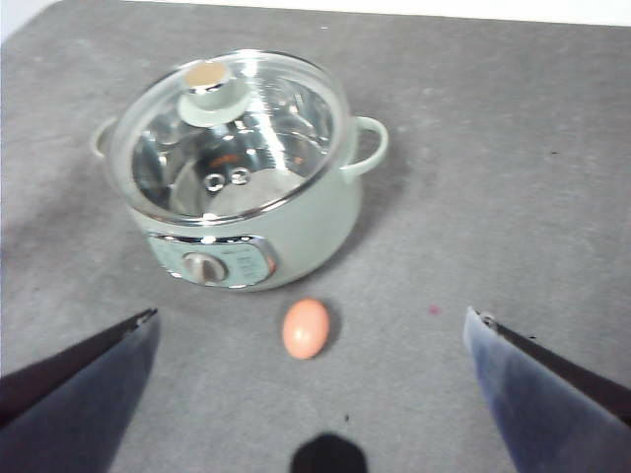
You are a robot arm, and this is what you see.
Q1. In a horizontally flipped copy of this photo, which side would the knob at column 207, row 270 be on compared with the egg at column 306, row 325, right or left?
(A) right (B) left
A1. (A)

Q2. If this photo were flipped left-to-right, would the egg at column 306, row 325 be to the left or right of the knob?
(A) right (B) left
A2. (B)

